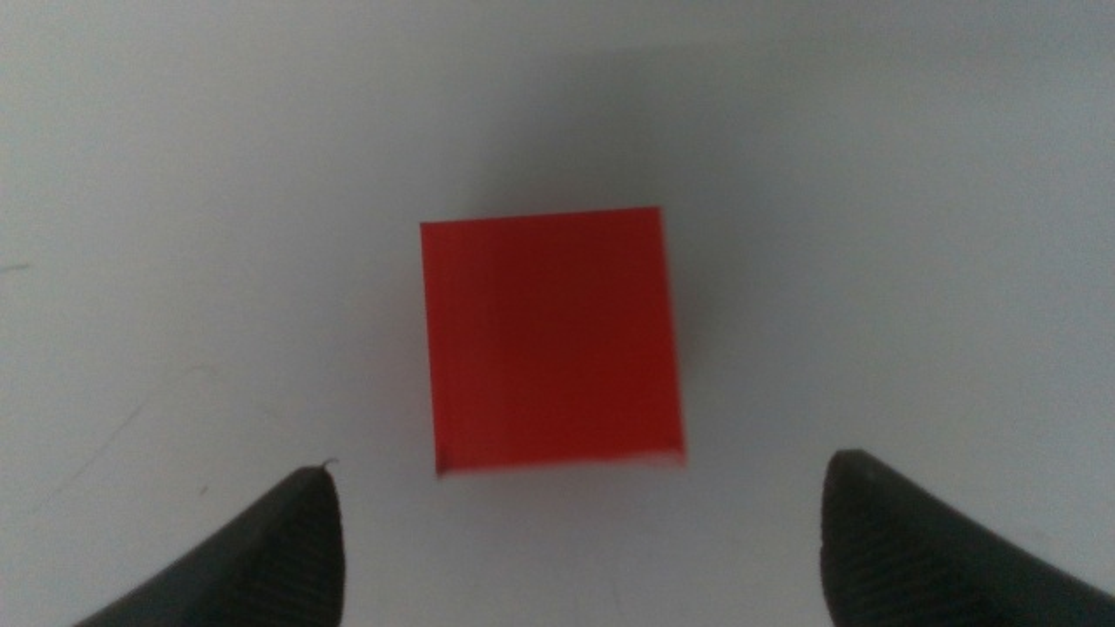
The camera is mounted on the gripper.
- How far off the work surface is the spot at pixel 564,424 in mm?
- 41 millimetres
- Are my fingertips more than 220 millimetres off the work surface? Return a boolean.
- false
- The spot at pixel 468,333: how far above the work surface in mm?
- 42 millimetres
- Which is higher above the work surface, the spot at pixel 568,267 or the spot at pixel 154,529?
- the spot at pixel 568,267
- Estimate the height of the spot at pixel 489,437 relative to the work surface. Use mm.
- 41 millimetres
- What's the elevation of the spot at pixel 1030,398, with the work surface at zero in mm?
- 0 millimetres
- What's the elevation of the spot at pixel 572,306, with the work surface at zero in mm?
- 44 millimetres
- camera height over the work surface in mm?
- 208 millimetres
